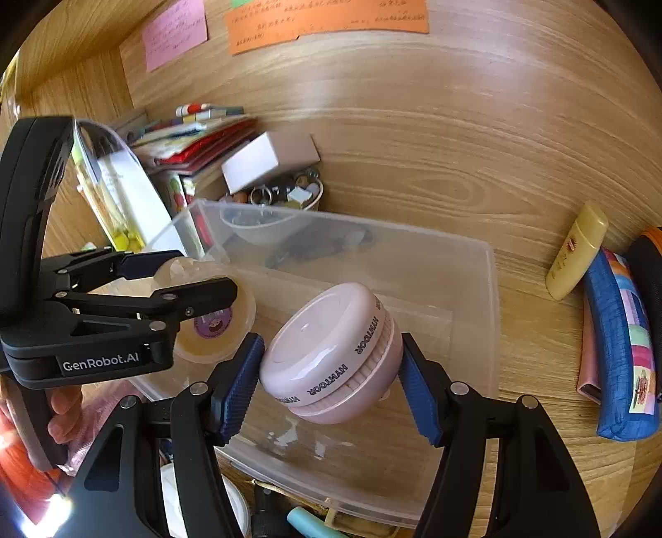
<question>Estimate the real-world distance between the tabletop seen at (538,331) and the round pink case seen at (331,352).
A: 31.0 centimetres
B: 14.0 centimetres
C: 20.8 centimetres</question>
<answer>C</answer>
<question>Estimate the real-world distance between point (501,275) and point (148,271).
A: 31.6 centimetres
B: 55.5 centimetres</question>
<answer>A</answer>
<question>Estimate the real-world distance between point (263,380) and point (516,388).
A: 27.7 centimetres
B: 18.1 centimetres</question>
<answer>B</answer>
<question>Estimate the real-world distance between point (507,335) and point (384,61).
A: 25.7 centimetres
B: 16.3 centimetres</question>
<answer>A</answer>
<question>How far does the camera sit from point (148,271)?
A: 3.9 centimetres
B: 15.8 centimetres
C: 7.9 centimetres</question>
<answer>B</answer>
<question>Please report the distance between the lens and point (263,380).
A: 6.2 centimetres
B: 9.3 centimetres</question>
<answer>B</answer>
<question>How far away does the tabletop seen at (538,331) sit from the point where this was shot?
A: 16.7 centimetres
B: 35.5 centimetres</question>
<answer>A</answer>
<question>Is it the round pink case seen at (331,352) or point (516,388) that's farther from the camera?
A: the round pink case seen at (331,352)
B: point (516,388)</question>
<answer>B</answer>
